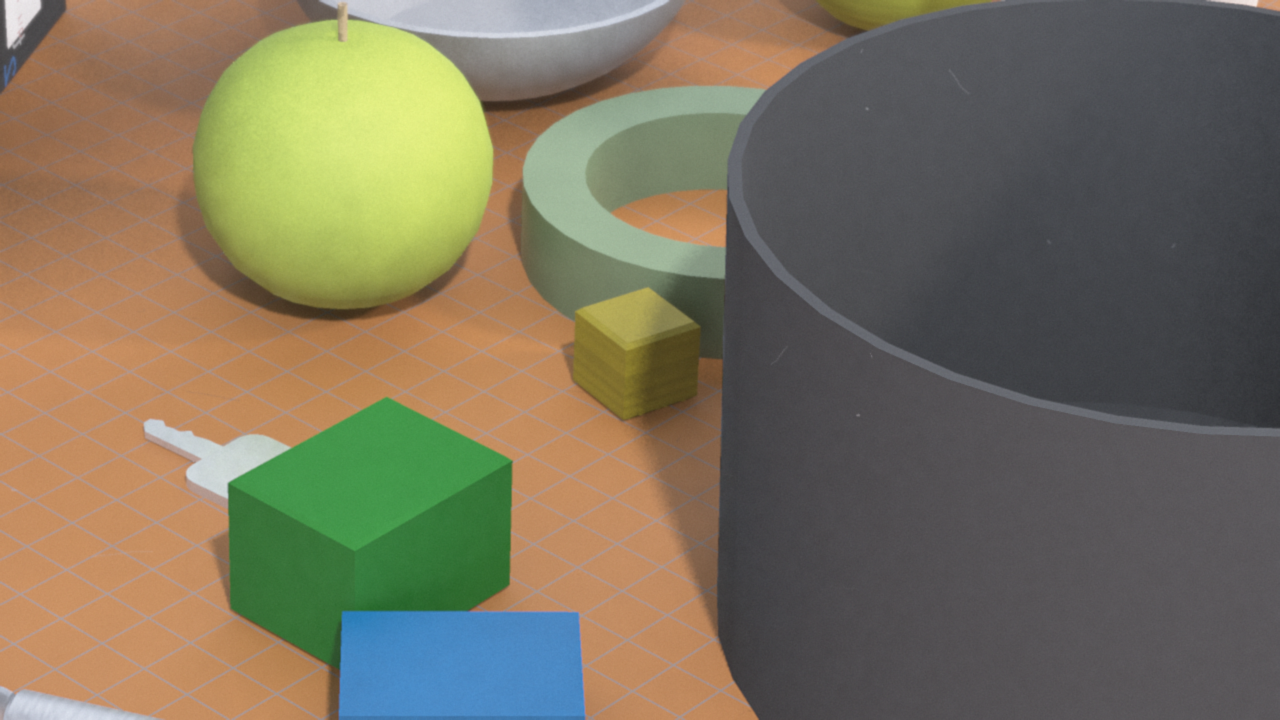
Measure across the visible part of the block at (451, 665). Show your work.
Real size ≈ 5.2 cm
Opposite edges: (341, 665), (581, 665)
Apparent size = 581 − 341 = 240 px
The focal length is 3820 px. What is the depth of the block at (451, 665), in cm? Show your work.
Distance = focal length × real size ÷ apparent size = 3820 × 5.2 ÷ 240 = 82.8 cm
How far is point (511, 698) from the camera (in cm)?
82.2
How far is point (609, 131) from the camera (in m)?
1.043
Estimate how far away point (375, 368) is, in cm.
97.8
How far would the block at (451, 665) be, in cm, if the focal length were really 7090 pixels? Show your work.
Distance = focal length × real size ÷ apparent size = 7090 × 5.2 ÷ 240 = 153.6 cm
